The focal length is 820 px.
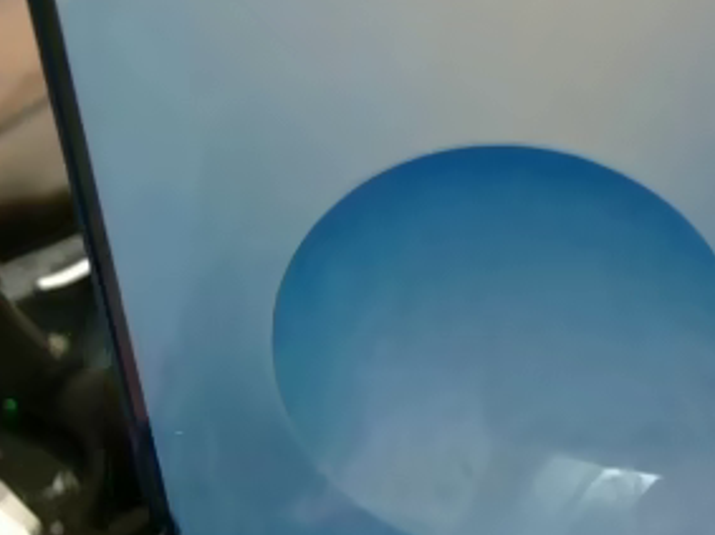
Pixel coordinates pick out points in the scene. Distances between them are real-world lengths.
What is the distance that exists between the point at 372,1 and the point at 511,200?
0.066 ft

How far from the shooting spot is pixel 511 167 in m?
0.07

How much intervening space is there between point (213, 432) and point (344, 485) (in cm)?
1.4

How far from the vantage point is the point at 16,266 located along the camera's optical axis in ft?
1.73

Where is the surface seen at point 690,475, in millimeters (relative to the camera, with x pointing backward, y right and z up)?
(-78, 33, -21)

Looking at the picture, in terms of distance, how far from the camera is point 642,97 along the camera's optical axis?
0.211ft

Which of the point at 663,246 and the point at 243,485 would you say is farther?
the point at 243,485

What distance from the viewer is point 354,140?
0.235 ft

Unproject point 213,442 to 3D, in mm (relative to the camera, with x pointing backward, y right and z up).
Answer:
(-88, -14, -18)

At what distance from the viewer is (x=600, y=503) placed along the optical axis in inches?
3.20

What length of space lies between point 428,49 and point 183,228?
1.11 inches

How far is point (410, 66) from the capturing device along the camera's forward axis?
0.07 m

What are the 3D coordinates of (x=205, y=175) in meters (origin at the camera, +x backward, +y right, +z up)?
(-0.076, -0.013, 0.008)

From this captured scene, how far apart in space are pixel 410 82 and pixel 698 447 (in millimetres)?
45

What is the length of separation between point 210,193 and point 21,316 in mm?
460

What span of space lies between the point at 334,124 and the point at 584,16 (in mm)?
23

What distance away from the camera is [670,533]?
0.265ft

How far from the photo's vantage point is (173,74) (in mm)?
73

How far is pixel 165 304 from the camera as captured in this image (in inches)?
3.26
